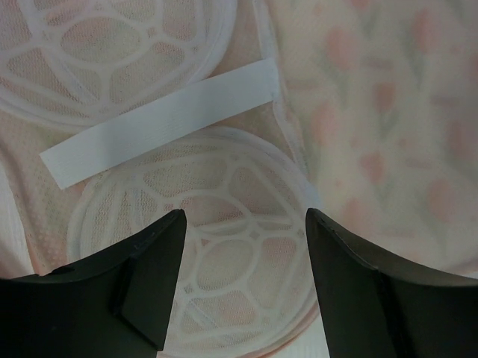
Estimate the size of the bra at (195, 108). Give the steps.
Physical size ≈ 14.2 cm
Opposite edges: (49, 169), (276, 75)
Apparent size = √((276 − 49)² + (169 − 75)²) = 246 px
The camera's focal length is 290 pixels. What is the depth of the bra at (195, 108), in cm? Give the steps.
Distance from the camera = focal length × physical size / apparent size = 290 × 14.2 / 246 = 16.7 cm
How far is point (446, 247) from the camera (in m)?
0.223
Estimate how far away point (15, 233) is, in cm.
16.7
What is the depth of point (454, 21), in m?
0.201
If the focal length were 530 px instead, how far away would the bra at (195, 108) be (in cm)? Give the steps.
Distance from the camera = focal length × physical size / apparent size = 530 × 14.2 / 246 = 30.6 cm
